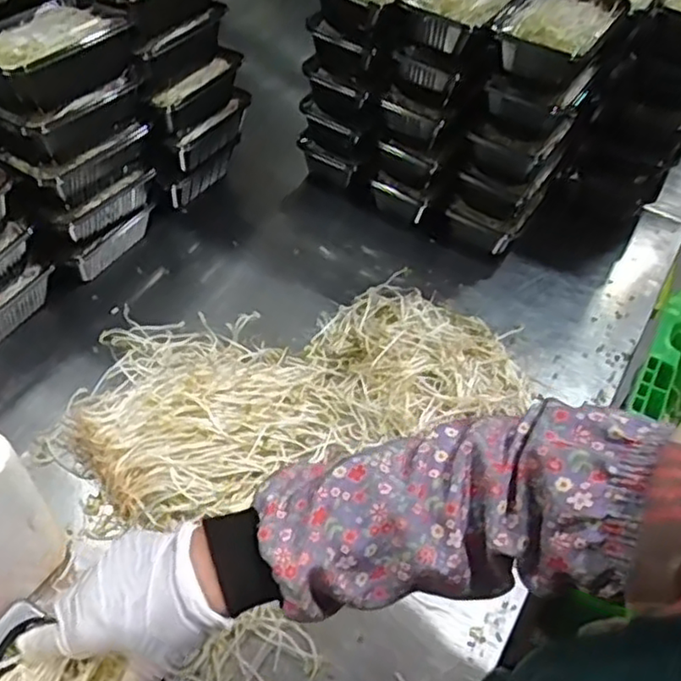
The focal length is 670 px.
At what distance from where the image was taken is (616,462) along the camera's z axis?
357mm

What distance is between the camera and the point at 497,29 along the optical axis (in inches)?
31.22

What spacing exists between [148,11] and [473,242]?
1.752 feet

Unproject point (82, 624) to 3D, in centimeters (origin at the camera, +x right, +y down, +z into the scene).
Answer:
(-15.5, 17.1, 39.5)

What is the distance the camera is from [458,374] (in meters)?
0.82

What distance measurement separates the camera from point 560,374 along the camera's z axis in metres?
0.88

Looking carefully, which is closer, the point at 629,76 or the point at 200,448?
the point at 200,448

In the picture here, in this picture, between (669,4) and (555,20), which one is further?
(669,4)

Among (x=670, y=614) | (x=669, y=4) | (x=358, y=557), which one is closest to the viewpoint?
(x=670, y=614)

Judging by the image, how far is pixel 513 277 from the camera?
3.242 feet

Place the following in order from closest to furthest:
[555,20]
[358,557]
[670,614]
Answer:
1. [670,614]
2. [358,557]
3. [555,20]

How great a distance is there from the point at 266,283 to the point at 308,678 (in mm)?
527

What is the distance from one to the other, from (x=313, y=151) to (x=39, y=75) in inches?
17.58

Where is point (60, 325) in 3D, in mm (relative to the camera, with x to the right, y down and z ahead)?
(-368, -20, 866)

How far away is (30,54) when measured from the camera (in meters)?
0.68

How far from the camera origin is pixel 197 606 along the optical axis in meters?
0.38

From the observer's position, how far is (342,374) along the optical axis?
826mm

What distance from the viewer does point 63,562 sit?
25.65 inches

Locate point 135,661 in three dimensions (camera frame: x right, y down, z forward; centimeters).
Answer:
(-12.4, 19.4, 39.9)

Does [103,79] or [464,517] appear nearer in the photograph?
[464,517]

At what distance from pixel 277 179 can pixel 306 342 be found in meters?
0.39

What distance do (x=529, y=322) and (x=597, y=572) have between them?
609 mm

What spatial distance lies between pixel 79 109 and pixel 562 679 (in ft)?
2.34
